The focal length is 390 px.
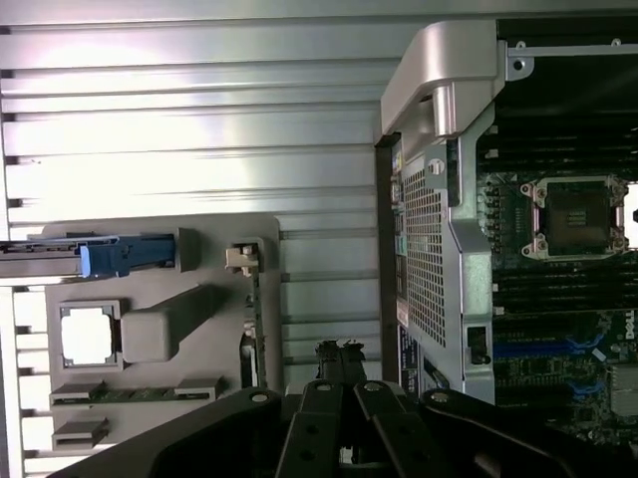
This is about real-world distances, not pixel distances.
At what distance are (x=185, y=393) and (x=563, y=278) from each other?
35.4 centimetres

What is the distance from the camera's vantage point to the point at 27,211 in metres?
0.367

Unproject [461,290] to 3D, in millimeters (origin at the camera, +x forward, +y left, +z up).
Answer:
(202, -74, -24)

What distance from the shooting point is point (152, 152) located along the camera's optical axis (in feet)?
1.201

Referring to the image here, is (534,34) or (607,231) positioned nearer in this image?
(534,34)

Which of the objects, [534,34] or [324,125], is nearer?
[534,34]

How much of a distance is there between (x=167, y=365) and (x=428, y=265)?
0.258 meters

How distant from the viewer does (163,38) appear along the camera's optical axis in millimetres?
361

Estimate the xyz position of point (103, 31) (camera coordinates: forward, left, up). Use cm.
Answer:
(36.1, 20.0, 19.8)

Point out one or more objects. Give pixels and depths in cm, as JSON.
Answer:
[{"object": "gpu", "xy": [254, 319], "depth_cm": 28.7}, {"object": "holder", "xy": [198, 249], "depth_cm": 36.2}]

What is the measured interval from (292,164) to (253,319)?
15.1 centimetres

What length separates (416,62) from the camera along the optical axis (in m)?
0.215

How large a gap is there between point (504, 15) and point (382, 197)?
0.674 ft

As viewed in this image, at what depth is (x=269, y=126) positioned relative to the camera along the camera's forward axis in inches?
14.34

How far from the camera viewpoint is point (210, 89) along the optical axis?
1.191 ft

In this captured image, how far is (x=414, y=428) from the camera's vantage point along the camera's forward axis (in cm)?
8.5

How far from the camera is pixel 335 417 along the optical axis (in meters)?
0.090
